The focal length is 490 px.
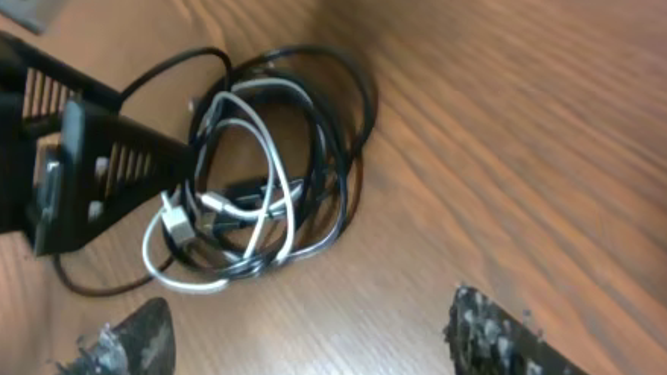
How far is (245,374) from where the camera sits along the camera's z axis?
0.276 metres

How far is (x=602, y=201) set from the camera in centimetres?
22.6

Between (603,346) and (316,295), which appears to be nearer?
(603,346)

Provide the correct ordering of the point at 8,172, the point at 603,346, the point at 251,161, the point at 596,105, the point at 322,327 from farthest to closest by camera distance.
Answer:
the point at 251,161 → the point at 322,327 → the point at 596,105 → the point at 603,346 → the point at 8,172

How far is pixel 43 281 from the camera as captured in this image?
38.1 cm

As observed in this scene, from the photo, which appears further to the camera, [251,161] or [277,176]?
[251,161]

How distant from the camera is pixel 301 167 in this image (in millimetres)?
302

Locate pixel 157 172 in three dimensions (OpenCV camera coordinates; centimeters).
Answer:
(-8.5, -0.7, 23.3)

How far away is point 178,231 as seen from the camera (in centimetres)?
30.9

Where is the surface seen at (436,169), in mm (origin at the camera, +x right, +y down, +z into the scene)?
(54, -10, 264)

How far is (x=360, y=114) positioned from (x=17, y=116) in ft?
0.590

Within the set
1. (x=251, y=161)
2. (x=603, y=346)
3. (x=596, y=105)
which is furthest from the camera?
(x=251, y=161)

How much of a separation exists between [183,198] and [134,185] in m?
0.092

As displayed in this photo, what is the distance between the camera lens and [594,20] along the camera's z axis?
0.825 feet

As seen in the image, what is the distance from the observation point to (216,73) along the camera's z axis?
36.2 centimetres

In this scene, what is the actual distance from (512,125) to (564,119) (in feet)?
0.076

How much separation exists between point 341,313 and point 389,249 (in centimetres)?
4.2

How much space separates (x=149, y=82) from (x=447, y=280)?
288 mm

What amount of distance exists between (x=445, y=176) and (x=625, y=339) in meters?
0.103

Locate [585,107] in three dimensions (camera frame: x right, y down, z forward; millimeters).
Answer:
(119, -39, 241)

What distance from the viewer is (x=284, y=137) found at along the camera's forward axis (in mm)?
315

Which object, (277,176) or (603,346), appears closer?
(603,346)

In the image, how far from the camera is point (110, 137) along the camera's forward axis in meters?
0.197
